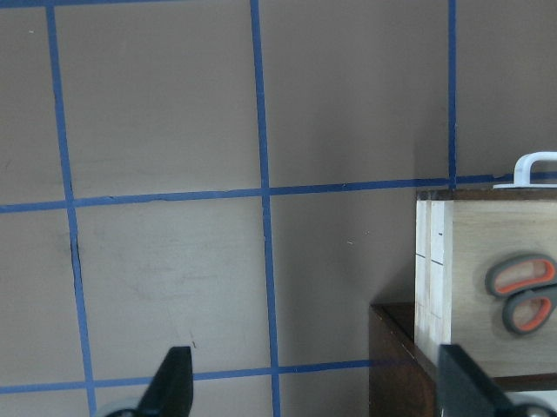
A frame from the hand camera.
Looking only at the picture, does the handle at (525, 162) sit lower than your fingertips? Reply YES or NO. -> NO.
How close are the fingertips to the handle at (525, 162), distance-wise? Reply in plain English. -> Estimated at 31.2 centimeters.
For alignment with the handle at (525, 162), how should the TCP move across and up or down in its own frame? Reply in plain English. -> It's 21.1 centimeters to the right and 7.8 centimeters up in the gripper's frame.
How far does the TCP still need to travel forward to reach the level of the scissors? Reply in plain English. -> The scissors are 23.8 centimeters ahead.
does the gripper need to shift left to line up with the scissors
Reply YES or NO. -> NO
